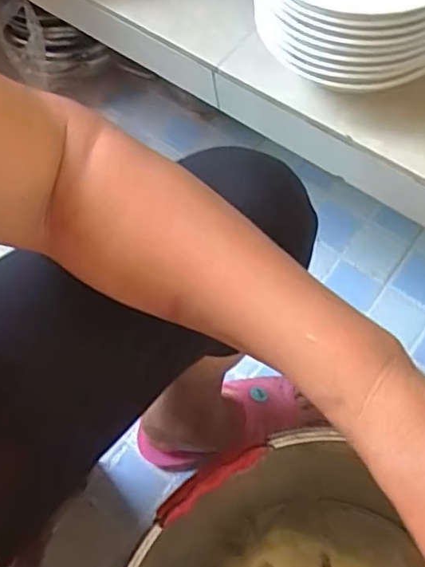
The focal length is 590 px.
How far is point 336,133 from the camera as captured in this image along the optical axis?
0.492 metres

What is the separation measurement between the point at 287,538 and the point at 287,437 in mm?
185

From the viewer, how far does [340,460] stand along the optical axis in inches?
25.26

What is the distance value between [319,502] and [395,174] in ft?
1.132

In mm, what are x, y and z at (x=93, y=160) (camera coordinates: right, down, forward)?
(-62, -65, 309)

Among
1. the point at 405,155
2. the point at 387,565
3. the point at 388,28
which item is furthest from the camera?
the point at 387,565

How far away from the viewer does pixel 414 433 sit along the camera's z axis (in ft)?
0.852

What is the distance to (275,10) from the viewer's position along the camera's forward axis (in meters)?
0.424

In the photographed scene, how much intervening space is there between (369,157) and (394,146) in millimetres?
24

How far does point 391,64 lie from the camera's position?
0.423m

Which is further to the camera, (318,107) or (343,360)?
(318,107)

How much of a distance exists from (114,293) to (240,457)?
19.1 centimetres

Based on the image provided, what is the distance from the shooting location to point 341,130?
0.486 meters

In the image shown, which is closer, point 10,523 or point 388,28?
point 388,28

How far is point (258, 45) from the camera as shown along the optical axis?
535 millimetres

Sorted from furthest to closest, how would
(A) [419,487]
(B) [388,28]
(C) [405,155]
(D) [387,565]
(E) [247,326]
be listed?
1. (D) [387,565]
2. (C) [405,155]
3. (B) [388,28]
4. (E) [247,326]
5. (A) [419,487]

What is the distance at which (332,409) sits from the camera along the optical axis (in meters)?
0.280

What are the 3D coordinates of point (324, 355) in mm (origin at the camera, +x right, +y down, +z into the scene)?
(52, 32, 278)

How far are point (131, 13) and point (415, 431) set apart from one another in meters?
0.494

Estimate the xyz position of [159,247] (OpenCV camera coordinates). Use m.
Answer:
(-0.027, -0.019, 0.304)

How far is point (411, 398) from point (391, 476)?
3.4 centimetres

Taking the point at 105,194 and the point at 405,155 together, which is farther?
the point at 405,155

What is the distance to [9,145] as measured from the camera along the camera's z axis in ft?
1.003
